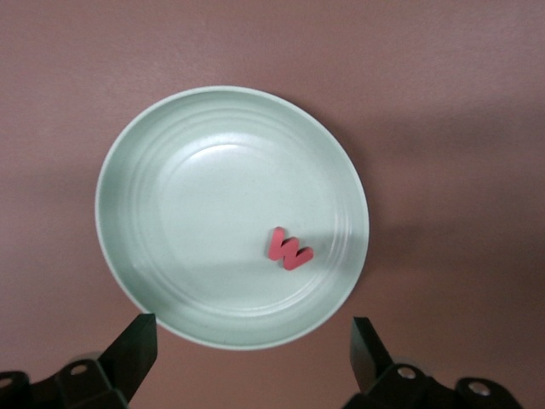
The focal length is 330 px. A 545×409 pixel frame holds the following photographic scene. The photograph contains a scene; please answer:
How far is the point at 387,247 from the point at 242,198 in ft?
0.39

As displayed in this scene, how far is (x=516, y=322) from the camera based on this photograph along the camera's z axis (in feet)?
0.87

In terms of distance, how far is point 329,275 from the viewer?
10.04 inches

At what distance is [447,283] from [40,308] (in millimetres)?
360

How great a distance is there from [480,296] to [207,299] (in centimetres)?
22.3

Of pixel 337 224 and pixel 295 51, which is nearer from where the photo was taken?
pixel 295 51

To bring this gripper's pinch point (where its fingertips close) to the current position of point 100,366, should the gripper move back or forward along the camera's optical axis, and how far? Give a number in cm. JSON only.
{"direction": "back", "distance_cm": 5.7}

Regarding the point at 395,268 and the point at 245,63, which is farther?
the point at 395,268

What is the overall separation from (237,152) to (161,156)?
58mm

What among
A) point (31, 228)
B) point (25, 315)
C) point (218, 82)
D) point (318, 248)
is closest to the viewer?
point (218, 82)

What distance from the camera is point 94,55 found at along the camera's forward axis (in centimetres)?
23.8

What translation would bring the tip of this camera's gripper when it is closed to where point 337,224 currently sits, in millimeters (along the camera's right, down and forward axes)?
(57, -50, 85)

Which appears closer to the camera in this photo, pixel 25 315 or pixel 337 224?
pixel 337 224

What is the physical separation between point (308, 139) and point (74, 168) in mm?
188

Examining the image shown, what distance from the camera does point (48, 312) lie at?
30.5 cm

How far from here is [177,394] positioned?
1.049ft

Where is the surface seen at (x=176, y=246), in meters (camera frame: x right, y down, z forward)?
(-0.081, 0.032, 0.270)

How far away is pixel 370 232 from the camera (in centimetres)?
25.6

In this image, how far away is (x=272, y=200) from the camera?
0.25 metres

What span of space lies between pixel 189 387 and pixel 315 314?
0.520ft

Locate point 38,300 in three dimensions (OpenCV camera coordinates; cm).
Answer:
(-21.9, 8.5, 30.3)

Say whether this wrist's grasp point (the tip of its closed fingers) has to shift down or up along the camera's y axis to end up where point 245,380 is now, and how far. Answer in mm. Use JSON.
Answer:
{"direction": "down", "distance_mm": 99}

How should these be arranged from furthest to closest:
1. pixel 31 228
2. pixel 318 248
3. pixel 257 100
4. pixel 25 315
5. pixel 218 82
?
pixel 25 315 > pixel 31 228 > pixel 318 248 > pixel 218 82 > pixel 257 100

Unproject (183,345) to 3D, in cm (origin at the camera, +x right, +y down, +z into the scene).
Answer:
(-8.5, 12.7, 30.3)

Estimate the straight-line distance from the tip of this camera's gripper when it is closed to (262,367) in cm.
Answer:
16.1

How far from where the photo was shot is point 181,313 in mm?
276

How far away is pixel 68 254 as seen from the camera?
0.938 ft
